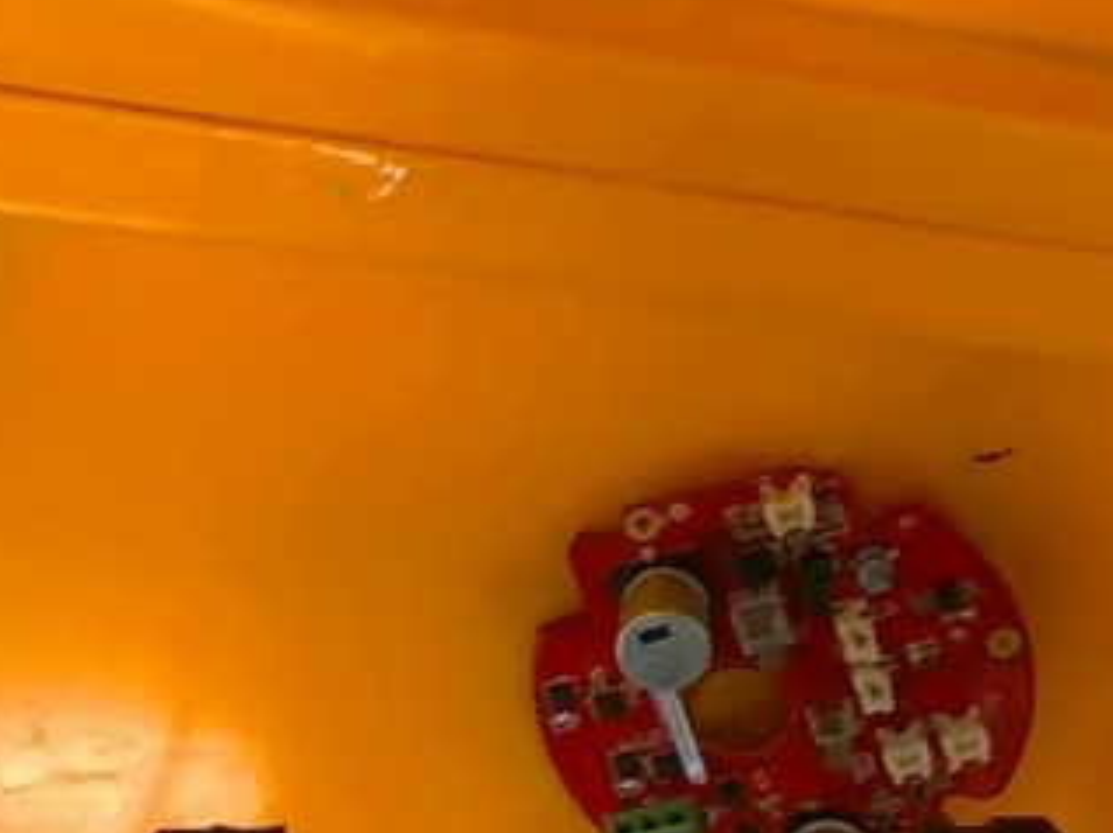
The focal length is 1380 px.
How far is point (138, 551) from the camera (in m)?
0.243
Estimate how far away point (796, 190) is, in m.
0.170
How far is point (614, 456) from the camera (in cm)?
24.7
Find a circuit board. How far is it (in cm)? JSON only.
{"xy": [894, 666], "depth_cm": 24.9}
